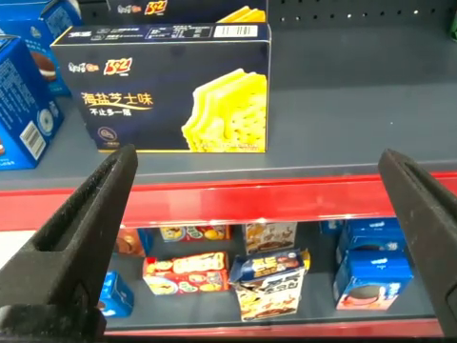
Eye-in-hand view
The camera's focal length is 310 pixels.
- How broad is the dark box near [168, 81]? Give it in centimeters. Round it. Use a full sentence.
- The true width of the dark box near [168, 81] is 11 centimeters.
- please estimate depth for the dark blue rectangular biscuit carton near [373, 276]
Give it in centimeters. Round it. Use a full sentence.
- From the lens, the dark blue rectangular biscuit carton near [373, 276] is about 50 centimeters away.
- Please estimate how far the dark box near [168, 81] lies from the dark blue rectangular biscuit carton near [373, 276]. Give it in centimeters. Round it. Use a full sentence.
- The actual distance between the dark box near [168, 81] and the dark blue rectangular biscuit carton near [373, 276] is close to 45 centimeters.
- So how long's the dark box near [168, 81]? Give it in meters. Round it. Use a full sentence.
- At full length, the dark box near [168, 81] measures close to 0.15 meters.
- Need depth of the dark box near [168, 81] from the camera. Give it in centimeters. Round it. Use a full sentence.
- The dark box near [168, 81] sits 24 centimeters from the camera.
